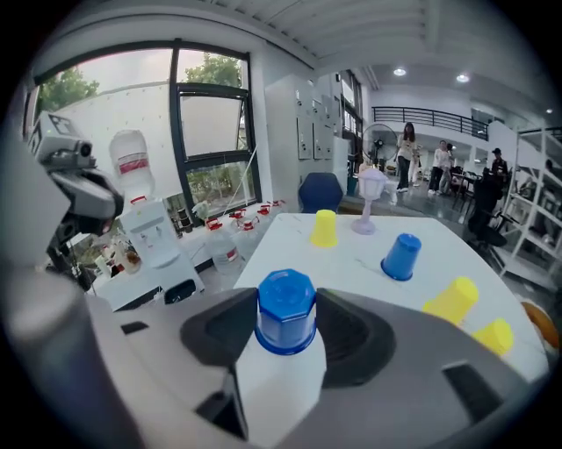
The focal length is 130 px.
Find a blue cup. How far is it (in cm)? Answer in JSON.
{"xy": [399, 262], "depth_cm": 20.0}
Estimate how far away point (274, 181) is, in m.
1.604
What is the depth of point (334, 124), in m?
1.599
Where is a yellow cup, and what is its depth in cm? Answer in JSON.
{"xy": [322, 238], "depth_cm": 32.1}
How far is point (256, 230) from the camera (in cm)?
108.5
